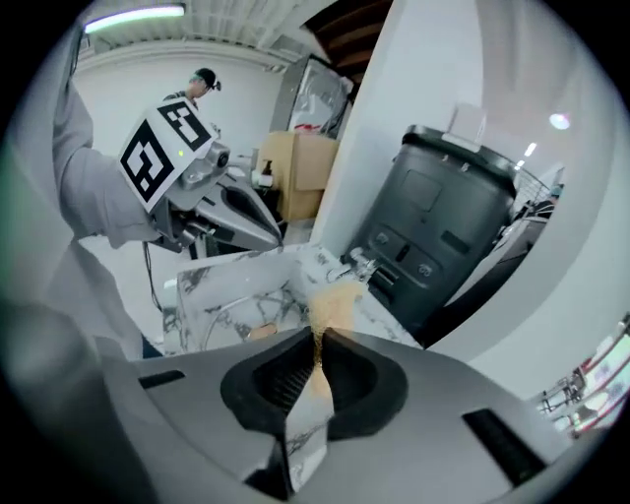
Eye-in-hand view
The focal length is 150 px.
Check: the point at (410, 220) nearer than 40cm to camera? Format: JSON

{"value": false}

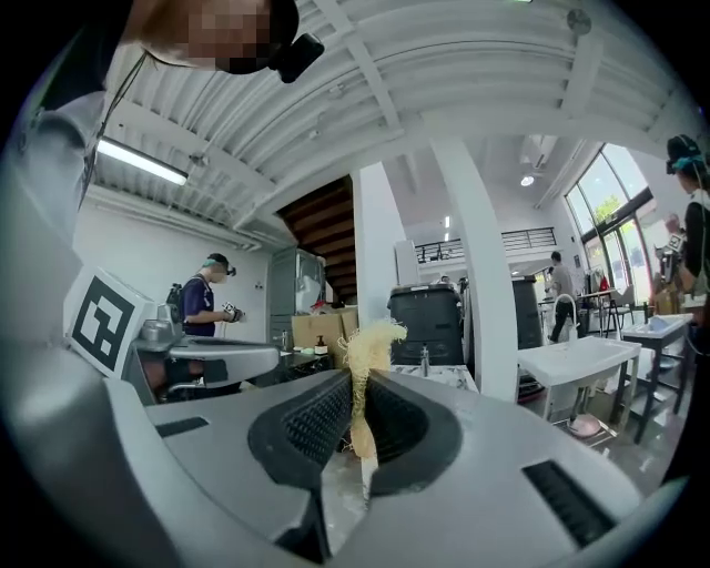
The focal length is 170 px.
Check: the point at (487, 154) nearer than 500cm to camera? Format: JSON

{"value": true}

